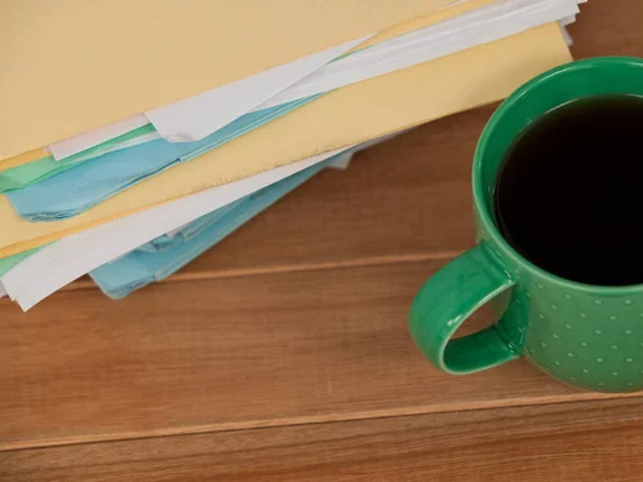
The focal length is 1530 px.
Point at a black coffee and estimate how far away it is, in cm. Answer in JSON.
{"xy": [613, 191], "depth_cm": 51.9}
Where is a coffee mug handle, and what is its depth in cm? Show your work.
Position in the image: (456, 309)
Endpoints: (453, 374), (471, 248)
Apparent size = sqrt((471 - 453)^2 + (374 - 248)^2) = 127 px
Real size ≈ 3.9 cm
Depth = focal length * real size / apparent size = 1530 * 3.9 / 127 = 47.0 cm
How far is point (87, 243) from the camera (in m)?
0.545
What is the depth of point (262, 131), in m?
0.545
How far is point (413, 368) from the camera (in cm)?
54.5
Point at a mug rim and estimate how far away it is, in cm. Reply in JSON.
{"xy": [582, 67], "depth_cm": 50.6}
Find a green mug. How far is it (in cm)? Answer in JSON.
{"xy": [585, 310], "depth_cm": 46.6}
